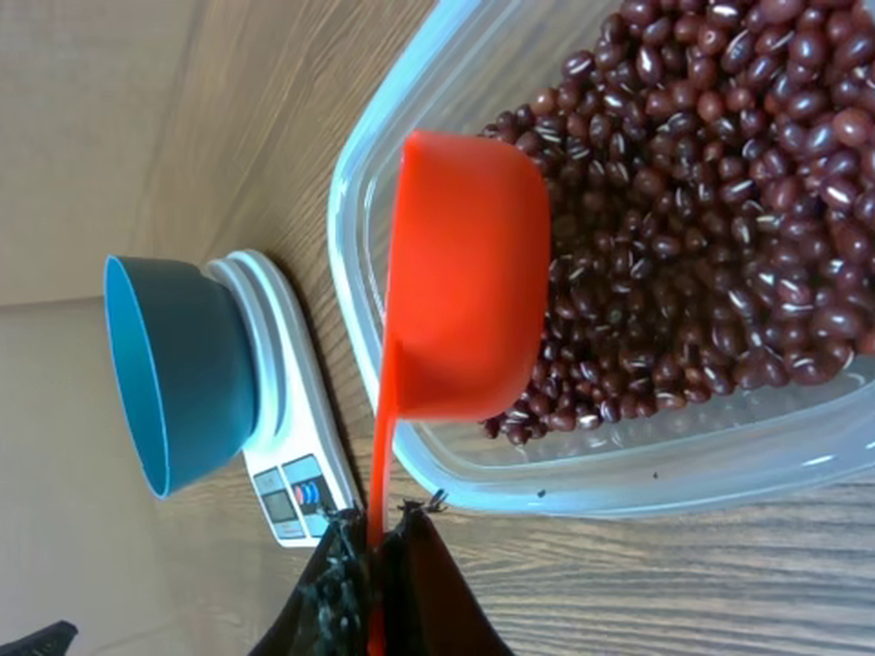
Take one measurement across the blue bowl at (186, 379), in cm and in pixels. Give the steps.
Actual span ≈ 13.7 cm
Opposite edges: (162, 261), (205, 474)
Apparent span = √((205 − 162)² + (474 − 261)²) = 217 px
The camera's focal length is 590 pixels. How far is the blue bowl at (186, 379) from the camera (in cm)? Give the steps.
Depth = focal length × actual span ÷ apparent span = 590 × 13.7 ÷ 217 = 37.2 cm
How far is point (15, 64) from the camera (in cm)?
49.3
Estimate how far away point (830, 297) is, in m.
0.112
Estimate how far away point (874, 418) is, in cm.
8.1
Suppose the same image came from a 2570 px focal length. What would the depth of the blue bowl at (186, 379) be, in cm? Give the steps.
Depth = focal length × actual span ÷ apparent span = 2570 × 13.7 ÷ 217 = 162.3 cm
